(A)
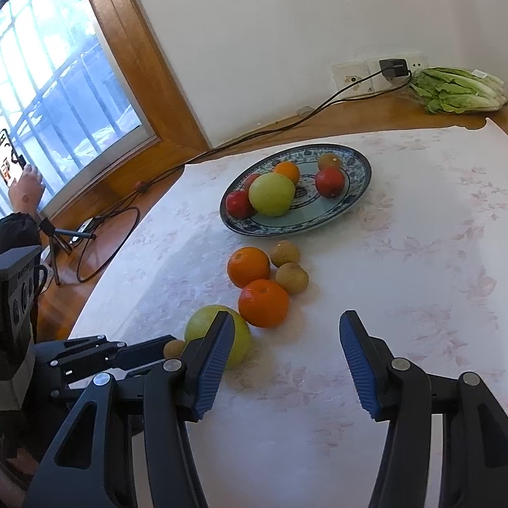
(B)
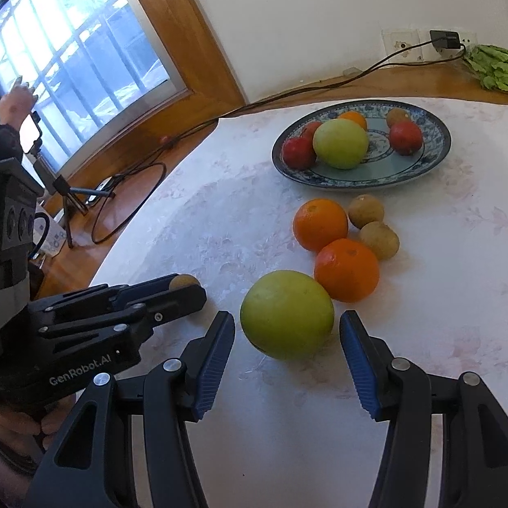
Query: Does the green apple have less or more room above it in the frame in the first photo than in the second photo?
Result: less
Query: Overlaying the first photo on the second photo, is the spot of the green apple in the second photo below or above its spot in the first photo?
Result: below
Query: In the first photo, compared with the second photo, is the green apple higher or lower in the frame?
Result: higher
